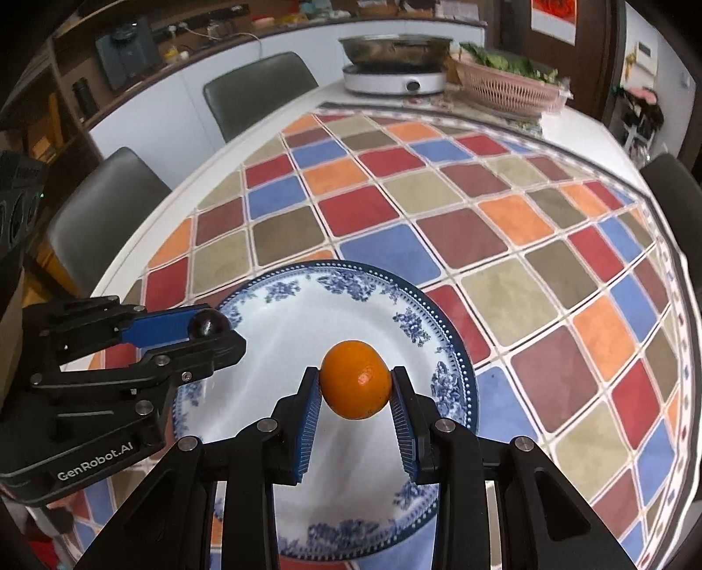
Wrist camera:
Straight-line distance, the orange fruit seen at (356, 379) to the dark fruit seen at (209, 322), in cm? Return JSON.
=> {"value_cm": 9.1}
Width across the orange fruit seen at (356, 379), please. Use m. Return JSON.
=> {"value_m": 0.030}
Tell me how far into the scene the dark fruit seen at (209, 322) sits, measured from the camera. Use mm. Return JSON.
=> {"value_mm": 138}
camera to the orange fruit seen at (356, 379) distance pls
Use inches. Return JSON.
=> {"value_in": 4.1}
